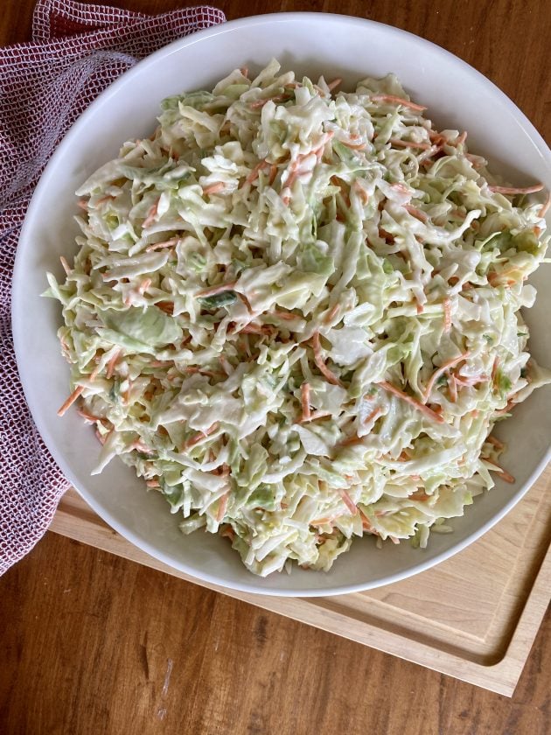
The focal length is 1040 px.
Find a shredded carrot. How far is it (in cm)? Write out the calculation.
Pixel: (411, 401)
Opposite edges: (380, 381), (443, 422)
Apparent span = sqrt((443 - 380)**2 + (422 - 381)**2) = 75 px
True span ~ 4.0 cm
Depth = focal length * true span / apparent span = 1040 * 4.0 / 75 = 55.5 cm
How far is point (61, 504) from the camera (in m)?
0.692
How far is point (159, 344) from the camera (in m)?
0.561
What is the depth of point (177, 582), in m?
0.714
